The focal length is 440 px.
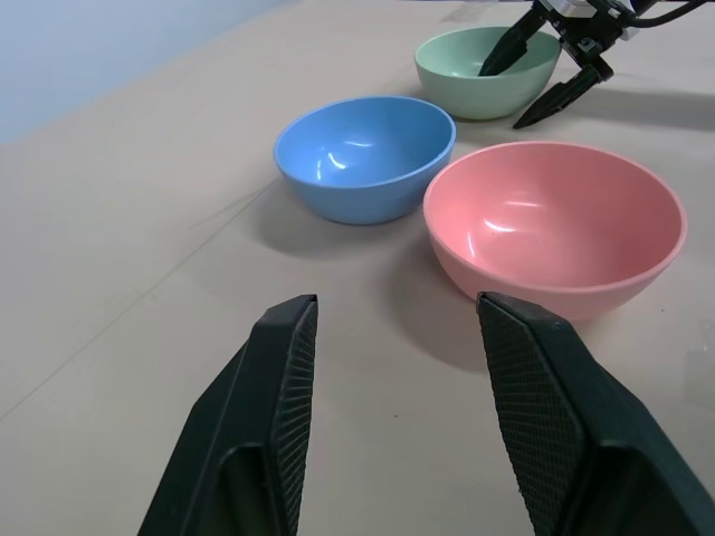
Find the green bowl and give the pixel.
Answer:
(474,77)

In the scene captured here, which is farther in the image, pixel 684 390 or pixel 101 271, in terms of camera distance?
pixel 101 271

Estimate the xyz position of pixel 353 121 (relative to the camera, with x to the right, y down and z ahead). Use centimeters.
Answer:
(-0.3, -12.4, 36.8)

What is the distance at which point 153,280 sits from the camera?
1.004 feet

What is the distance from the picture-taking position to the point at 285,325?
0.252 feet

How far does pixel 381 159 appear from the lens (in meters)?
0.36

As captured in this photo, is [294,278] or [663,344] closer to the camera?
[663,344]

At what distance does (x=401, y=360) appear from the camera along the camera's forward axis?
0.23 metres

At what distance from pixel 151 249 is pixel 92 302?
5.6cm

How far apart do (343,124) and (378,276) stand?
156 millimetres

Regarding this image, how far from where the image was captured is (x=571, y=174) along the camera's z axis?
0.28m

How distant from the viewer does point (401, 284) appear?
27.1 centimetres

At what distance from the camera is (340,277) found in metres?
0.28

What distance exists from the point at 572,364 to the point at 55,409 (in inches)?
10.82

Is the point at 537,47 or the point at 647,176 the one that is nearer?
the point at 647,176

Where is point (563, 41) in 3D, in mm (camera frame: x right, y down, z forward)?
(172, -190, 363)

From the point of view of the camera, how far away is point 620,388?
6.4 centimetres

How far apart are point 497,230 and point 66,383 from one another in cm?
27.9
